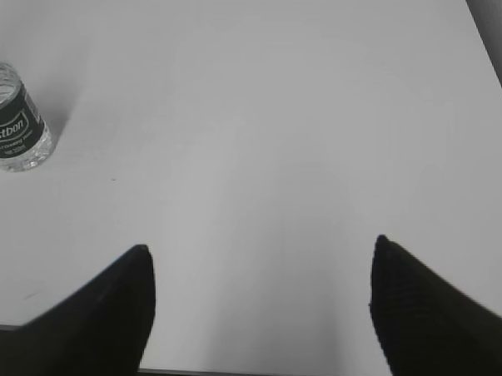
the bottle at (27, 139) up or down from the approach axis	down
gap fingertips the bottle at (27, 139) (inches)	12.8
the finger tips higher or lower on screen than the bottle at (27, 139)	lower
